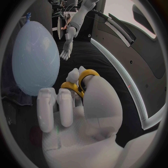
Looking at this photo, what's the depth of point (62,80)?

About 0.76 metres

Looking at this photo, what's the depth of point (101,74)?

About 1.00 metres

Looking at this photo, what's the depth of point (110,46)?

About 1.24 metres

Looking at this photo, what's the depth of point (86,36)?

About 2.01 metres

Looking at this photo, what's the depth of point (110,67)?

About 1.22 metres

